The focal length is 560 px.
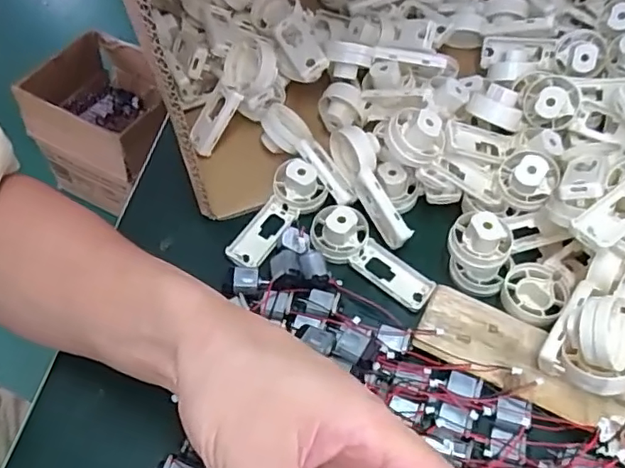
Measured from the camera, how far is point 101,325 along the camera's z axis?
270 mm

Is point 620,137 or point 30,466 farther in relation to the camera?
point 620,137

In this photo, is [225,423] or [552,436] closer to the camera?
[225,423]

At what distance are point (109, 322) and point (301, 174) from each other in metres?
0.174

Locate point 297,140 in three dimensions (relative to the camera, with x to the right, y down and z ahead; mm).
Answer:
(-11, -67, 403)

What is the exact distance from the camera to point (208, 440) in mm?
198

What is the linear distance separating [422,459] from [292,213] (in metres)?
0.229

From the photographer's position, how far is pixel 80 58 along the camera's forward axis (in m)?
1.200

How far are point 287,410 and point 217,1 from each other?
1.135 ft

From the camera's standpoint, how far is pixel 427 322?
0.349m

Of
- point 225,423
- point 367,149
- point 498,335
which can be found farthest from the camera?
point 367,149

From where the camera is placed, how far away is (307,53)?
0.414 metres

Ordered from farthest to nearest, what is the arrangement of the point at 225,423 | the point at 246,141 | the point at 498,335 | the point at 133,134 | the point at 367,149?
the point at 133,134
the point at 246,141
the point at 367,149
the point at 498,335
the point at 225,423

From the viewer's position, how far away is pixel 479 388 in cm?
32.8

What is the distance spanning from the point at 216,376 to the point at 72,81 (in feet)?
3.908

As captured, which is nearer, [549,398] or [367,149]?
[549,398]

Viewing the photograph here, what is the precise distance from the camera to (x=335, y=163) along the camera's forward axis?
413 millimetres

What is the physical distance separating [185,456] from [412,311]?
16.2 centimetres

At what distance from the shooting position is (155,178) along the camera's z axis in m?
0.441

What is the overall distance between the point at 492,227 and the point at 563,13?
0.260m

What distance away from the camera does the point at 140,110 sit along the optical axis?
131.7 centimetres

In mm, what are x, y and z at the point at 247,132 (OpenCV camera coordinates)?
(-51, -79, 438)

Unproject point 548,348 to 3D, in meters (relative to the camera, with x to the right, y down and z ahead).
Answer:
(0.134, 0.065, 0.319)
